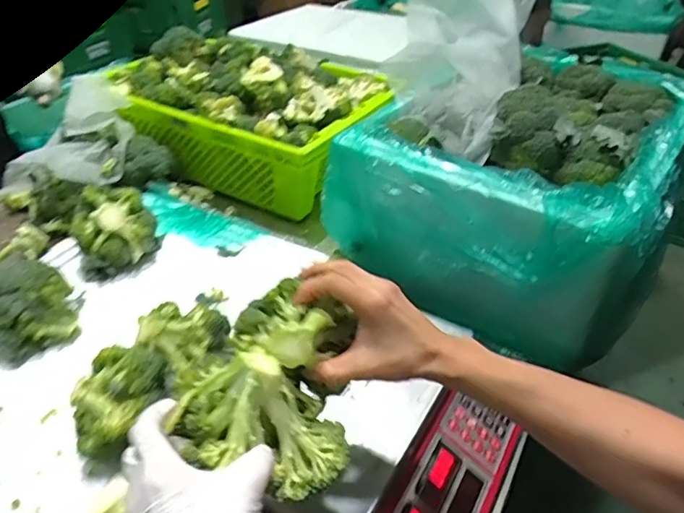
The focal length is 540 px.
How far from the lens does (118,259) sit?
32.66 inches

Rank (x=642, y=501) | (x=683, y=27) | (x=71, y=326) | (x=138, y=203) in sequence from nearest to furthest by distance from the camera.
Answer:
(x=642, y=501) → (x=71, y=326) → (x=138, y=203) → (x=683, y=27)

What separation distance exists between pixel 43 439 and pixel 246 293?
308 mm

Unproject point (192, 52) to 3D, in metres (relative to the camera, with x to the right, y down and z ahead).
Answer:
(-0.314, -0.430, 1.137)

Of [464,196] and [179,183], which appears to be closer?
[464,196]

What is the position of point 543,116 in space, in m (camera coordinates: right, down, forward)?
(0.280, -0.194, 0.751)

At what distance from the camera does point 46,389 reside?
2.223ft

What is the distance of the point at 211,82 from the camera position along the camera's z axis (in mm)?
1027

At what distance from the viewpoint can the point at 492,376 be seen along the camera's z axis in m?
0.40

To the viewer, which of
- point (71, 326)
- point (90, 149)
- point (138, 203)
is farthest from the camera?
point (90, 149)

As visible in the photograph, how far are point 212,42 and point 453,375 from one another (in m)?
1.00

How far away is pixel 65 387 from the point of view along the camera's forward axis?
2.223 ft

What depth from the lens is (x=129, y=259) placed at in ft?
2.74

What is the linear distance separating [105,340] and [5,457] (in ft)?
0.62

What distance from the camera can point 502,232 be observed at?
65.2 cm

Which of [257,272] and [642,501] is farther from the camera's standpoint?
[257,272]

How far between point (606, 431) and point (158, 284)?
0.67m

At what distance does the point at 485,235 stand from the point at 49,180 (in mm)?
728

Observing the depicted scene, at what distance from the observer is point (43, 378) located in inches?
27.33

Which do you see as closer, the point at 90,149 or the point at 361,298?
the point at 361,298

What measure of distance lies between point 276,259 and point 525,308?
1.198 ft

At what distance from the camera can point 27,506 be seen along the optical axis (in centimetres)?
55.4

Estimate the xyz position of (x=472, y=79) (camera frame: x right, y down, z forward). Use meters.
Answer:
(0.198, -0.269, 0.819)
